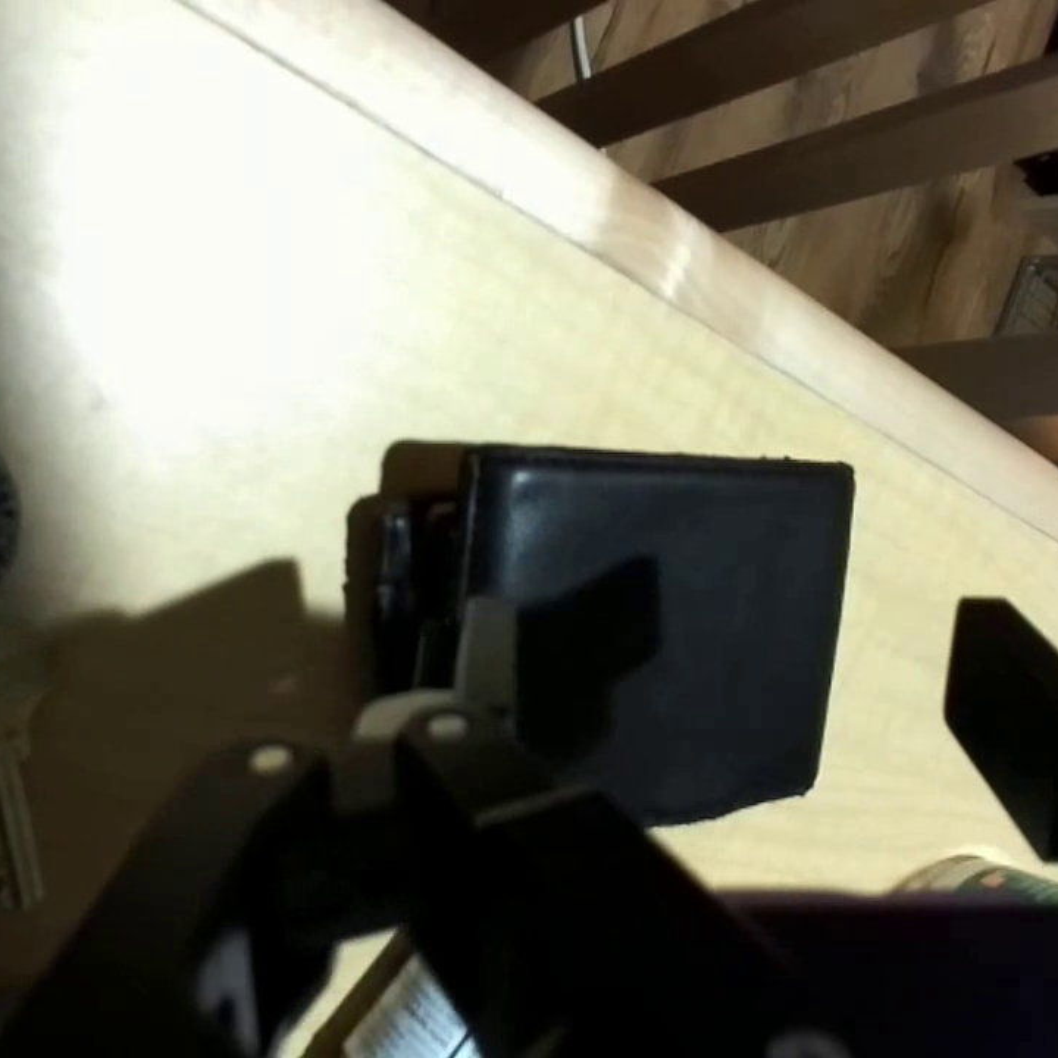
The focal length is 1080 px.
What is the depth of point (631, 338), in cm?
23.8
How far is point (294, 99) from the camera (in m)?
0.192
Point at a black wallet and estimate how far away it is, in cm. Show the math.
Position in the image: (660, 560)
Endpoints: (375, 616), (833, 651)
Size in the image = √((833 − 375)² + (651 − 616)²) = 459 px
Physical size ≈ 9.8 cm
Depth = focal length × physical size ÷ size in the image = 1080 × 9.8 ÷ 459 = 23.1 cm
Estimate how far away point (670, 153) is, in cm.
113.9
